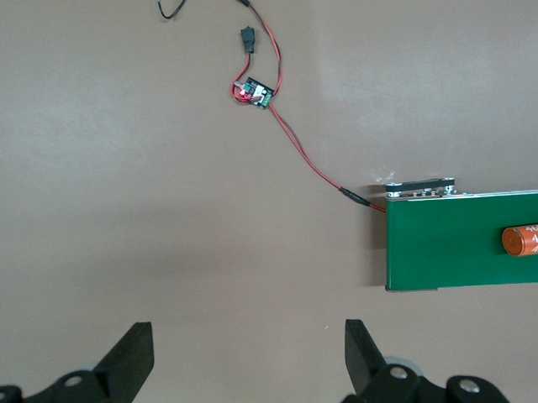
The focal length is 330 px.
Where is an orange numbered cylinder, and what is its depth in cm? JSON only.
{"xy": [519, 239], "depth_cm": 47.7}
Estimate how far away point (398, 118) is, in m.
0.553
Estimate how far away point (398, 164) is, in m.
0.566
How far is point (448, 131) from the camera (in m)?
0.555
